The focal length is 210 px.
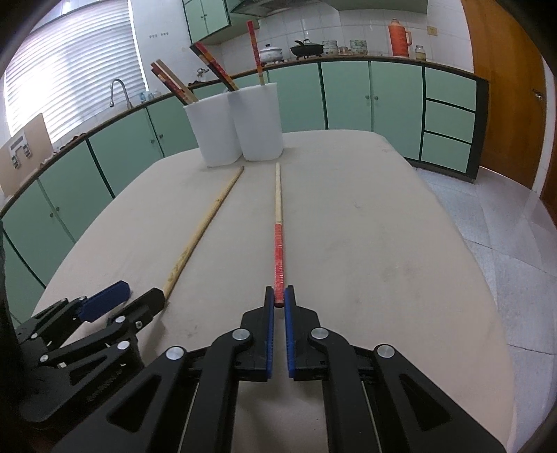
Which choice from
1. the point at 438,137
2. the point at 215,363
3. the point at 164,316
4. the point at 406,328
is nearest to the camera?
the point at 215,363

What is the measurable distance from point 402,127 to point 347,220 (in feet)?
4.627

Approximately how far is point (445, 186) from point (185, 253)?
1.470m

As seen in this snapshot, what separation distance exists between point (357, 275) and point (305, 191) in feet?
0.403

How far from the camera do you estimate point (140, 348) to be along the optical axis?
11.6 centimetres

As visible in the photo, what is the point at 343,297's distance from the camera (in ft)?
0.420

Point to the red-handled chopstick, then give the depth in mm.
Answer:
(277, 223), 187 mm

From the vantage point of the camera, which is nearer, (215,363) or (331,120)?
(215,363)

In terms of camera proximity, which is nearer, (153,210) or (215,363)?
(215,363)

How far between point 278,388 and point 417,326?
0.288 feet

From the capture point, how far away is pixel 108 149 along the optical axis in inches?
38.66

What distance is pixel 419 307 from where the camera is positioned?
10.9 cm

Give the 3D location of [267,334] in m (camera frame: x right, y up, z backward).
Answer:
(-0.005, -0.040, -0.083)

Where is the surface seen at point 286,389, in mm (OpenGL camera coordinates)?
(4, -79, -91)

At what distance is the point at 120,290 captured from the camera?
14.5 cm

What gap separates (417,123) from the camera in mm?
1033

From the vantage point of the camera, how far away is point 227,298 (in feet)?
0.468

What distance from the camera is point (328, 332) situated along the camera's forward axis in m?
0.079
